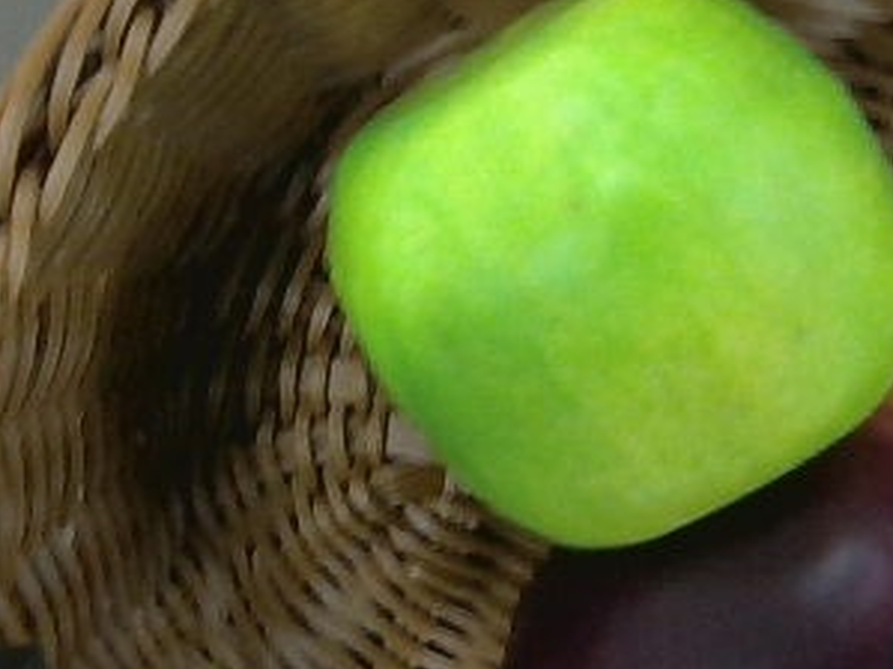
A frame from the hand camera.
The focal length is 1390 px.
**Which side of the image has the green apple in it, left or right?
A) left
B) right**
B) right

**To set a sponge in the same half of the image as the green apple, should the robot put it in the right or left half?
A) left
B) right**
B) right

